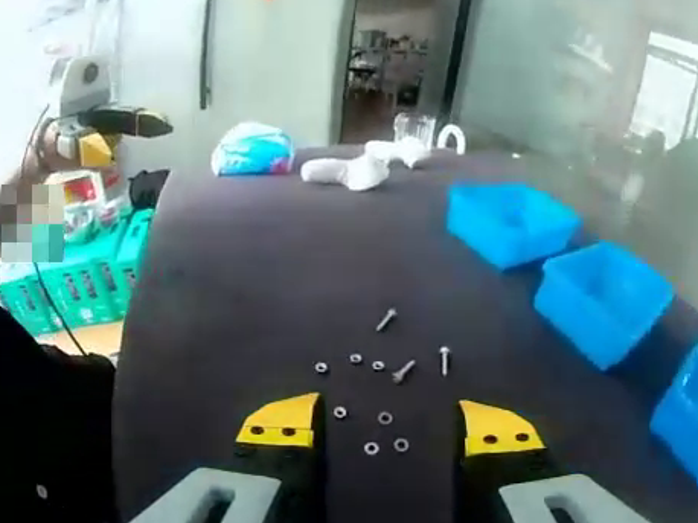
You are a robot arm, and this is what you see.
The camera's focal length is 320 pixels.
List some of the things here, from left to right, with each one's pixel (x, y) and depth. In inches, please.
1. green plastic crate: [127, 263]; 33.1 in
2. blue and white package: [249, 148]; 18.8 in
3. clear glass cup: [421, 127]; 25.6 in
4. white plastic object: [451, 130]; 30.8 in
5. blue plastic bin: [509, 226]; 18.2 in
6. blue plastic bin: [605, 299]; 13.2 in

